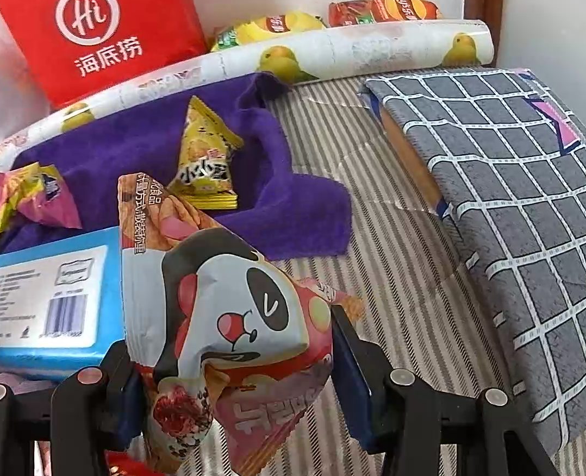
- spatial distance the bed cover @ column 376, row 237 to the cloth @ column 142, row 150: 26 cm
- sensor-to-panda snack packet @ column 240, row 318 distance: 8 cm
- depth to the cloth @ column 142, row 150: 33 cm
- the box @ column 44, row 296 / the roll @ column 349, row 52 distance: 37 cm
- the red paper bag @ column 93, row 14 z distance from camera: 28 cm
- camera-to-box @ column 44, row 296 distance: 16 cm
